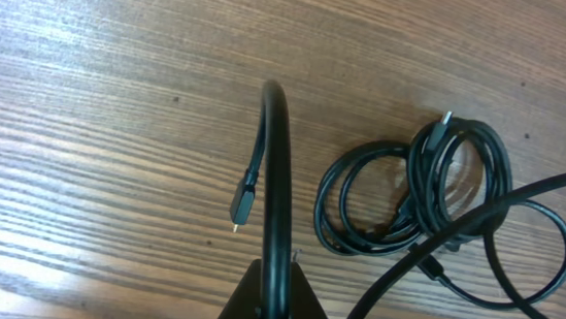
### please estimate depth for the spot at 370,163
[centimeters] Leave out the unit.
26.7

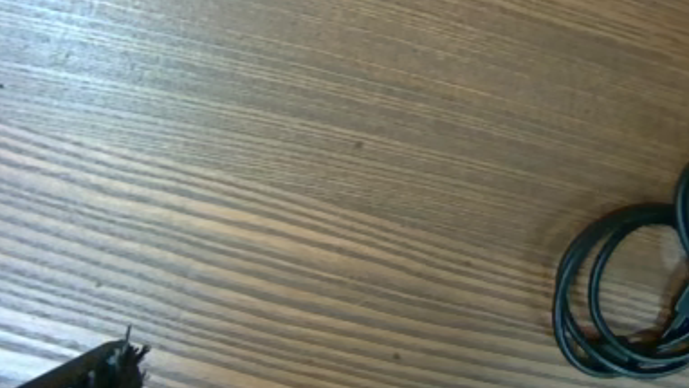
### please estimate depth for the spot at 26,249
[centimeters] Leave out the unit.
29.4

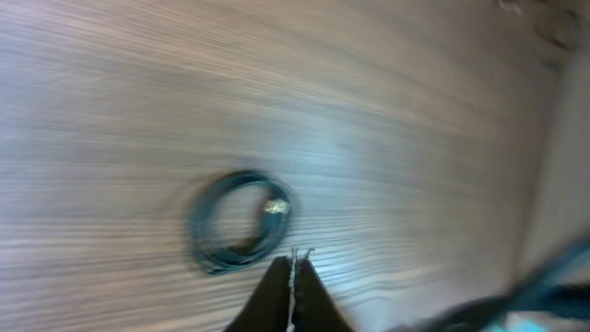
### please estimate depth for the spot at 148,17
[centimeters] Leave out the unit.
21.9

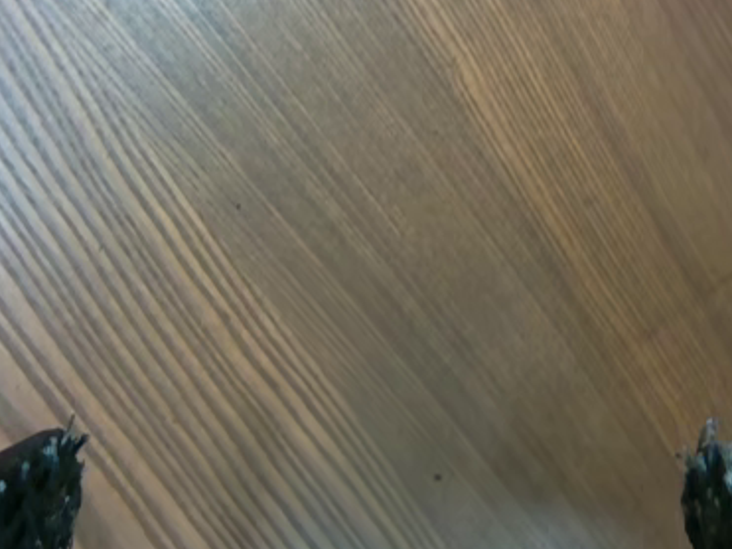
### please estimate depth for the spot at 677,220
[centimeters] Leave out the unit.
30.2

